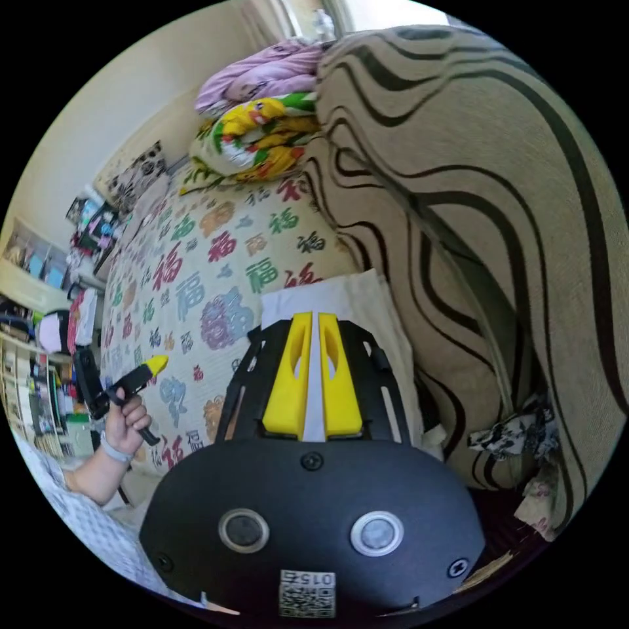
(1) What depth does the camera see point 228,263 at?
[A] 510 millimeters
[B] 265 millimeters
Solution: [A]
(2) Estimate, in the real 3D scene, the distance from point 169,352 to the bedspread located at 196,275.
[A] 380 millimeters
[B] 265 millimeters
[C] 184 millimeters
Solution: [B]
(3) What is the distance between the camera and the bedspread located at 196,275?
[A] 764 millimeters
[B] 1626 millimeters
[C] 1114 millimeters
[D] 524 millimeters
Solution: [D]
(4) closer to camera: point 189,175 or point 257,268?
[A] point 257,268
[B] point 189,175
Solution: [A]
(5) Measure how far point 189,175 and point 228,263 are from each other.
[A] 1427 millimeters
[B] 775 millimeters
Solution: [B]
